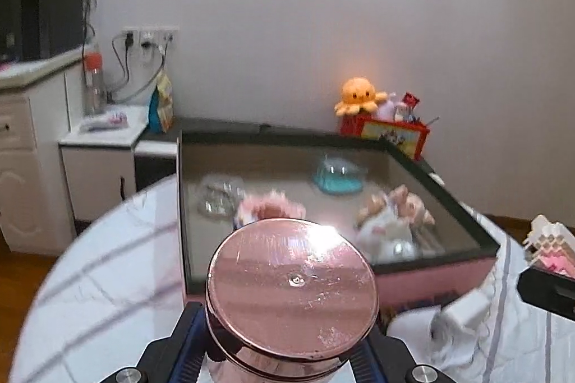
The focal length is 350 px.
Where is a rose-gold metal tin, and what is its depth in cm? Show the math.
Location: (291, 292)
Endpoints: (208, 318), (377, 311)
Size in the image = sqrt((377 - 208)^2 + (318 - 311)^2) = 169 px
Real size ≈ 4.5 cm
Depth = focal length * real size / size in the image = 350 * 4.5 / 169 = 9.3 cm
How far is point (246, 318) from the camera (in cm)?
8.3
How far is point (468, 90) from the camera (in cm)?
138.1
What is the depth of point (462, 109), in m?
1.439
